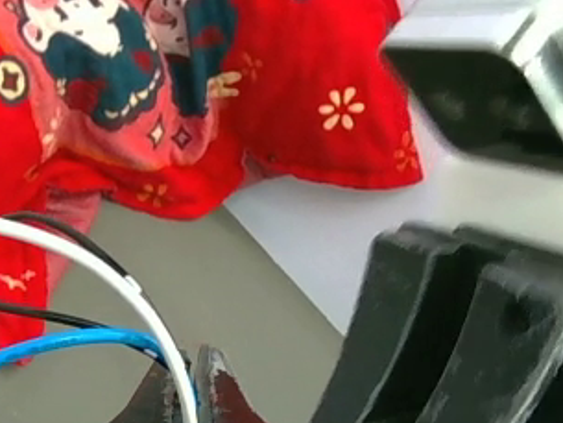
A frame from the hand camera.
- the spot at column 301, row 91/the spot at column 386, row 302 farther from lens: the spot at column 301, row 91
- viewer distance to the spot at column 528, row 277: 6 inches
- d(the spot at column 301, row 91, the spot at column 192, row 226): 7 inches
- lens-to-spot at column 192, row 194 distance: 30 inches
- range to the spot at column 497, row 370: 6 inches
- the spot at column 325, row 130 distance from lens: 29 inches
